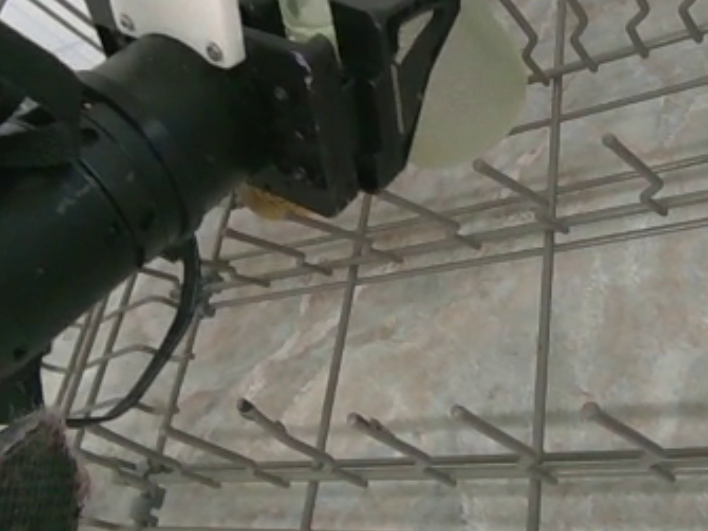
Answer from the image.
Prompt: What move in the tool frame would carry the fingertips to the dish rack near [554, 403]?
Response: 3.8 cm to the right, 17.8 cm down, 20.3 cm forward

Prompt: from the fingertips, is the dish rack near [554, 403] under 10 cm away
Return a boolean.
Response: false

